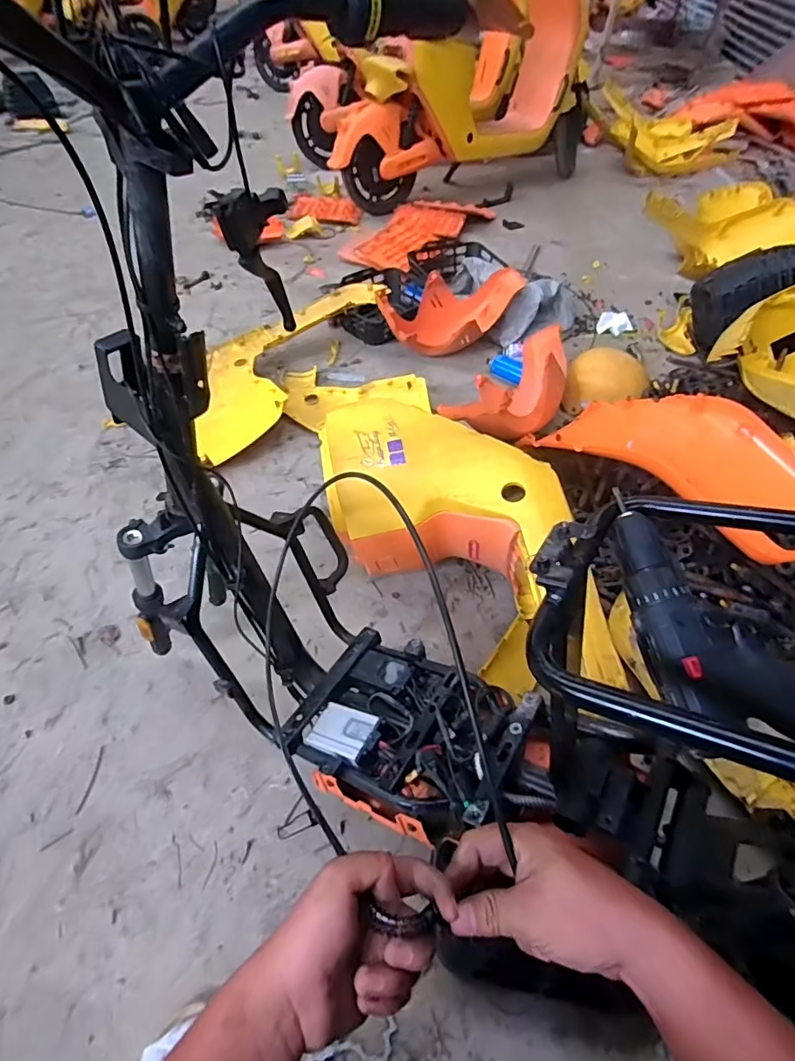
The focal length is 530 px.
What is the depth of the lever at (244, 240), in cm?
50.1
